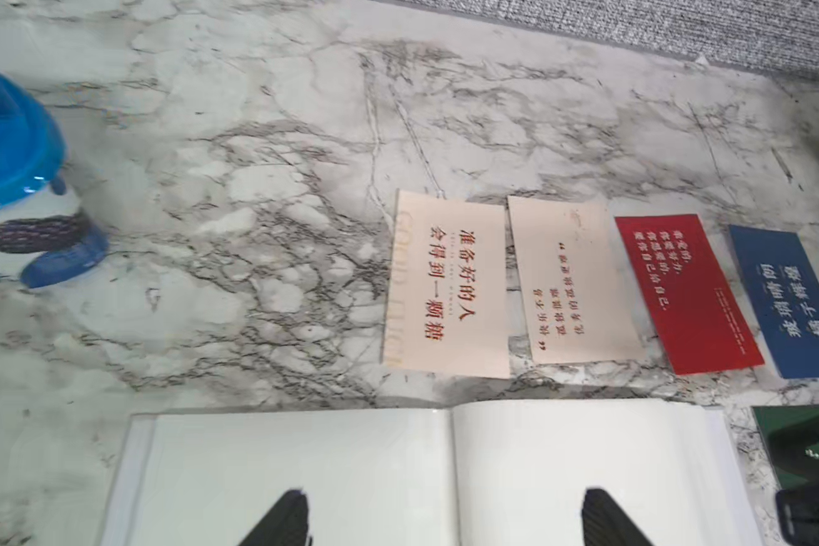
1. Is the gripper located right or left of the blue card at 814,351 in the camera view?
left
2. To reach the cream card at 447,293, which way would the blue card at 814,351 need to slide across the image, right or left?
left
